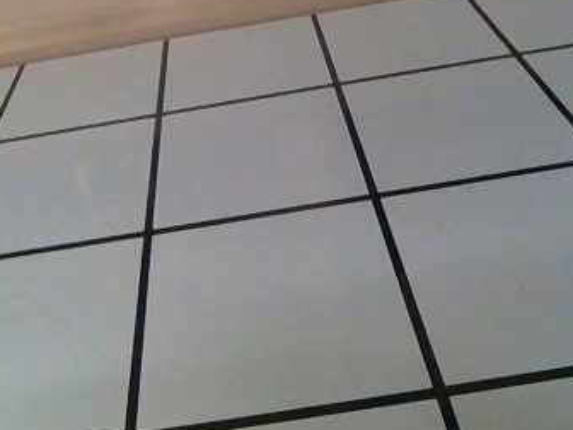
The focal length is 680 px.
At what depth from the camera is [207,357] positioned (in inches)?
9.39

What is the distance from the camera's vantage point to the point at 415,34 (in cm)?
40.1

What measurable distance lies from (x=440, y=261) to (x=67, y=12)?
330mm

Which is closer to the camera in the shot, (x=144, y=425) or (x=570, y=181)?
(x=144, y=425)

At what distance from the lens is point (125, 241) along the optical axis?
0.955 ft

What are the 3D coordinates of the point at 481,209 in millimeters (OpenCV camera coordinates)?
(79, -3, 279)

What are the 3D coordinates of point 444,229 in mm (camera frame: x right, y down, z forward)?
(63, 5, 273)

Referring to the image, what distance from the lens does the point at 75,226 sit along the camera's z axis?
30.3cm

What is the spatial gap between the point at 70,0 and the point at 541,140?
0.322 m

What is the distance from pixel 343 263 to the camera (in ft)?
0.869

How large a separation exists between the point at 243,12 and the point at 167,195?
0.685 ft

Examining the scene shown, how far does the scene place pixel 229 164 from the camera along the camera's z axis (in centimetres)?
32.4

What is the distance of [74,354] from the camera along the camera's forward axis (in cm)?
24.6

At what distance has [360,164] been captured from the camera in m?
0.311

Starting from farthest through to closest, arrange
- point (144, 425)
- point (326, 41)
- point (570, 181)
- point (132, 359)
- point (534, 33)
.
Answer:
point (326, 41)
point (534, 33)
point (570, 181)
point (132, 359)
point (144, 425)

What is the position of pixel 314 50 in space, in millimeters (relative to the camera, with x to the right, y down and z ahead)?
(17, -99, 403)

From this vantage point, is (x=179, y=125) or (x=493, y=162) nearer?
(x=493, y=162)

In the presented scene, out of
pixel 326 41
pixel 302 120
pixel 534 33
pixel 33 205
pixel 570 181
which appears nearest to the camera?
pixel 570 181

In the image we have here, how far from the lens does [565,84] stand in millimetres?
341

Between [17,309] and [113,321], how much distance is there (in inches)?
1.69

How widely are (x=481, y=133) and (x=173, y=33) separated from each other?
249 mm

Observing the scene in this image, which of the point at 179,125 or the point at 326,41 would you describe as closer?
the point at 179,125
